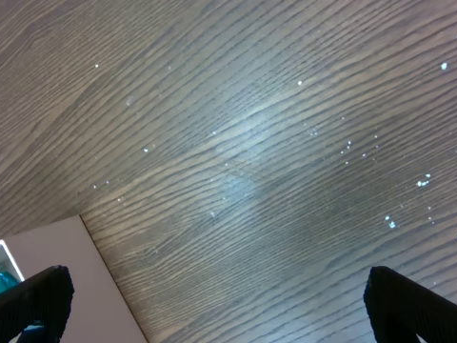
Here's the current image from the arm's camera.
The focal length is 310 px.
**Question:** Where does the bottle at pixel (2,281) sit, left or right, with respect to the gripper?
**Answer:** Left, as far as I can tell.

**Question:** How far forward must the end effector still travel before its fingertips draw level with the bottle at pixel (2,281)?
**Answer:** Still 8.2 in.

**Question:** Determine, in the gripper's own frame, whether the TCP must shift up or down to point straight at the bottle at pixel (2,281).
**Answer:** It's down.

